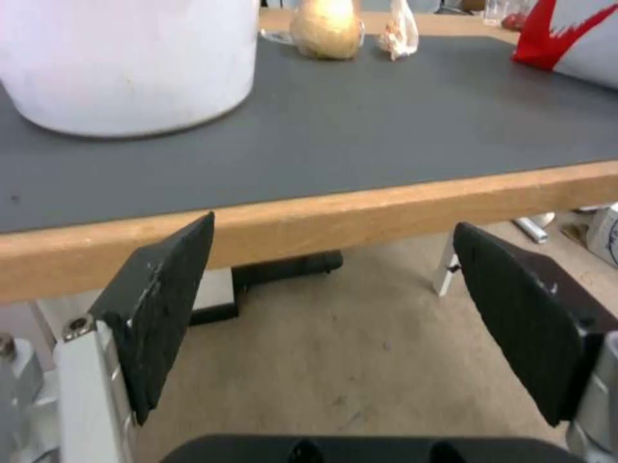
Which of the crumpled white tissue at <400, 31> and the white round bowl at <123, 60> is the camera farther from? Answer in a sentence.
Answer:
Seen from the camera, of the crumpled white tissue at <400, 31> and the white round bowl at <123, 60> the further one is the crumpled white tissue.
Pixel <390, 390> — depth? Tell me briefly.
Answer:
The camera's distance to pixel <390, 390> comes out to 95.3 centimetres.
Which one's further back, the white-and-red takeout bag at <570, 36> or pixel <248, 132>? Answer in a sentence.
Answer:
Between the white-and-red takeout bag at <570, 36> and pixel <248, 132>, the more distant from the lens is the white-and-red takeout bag at <570, 36>.
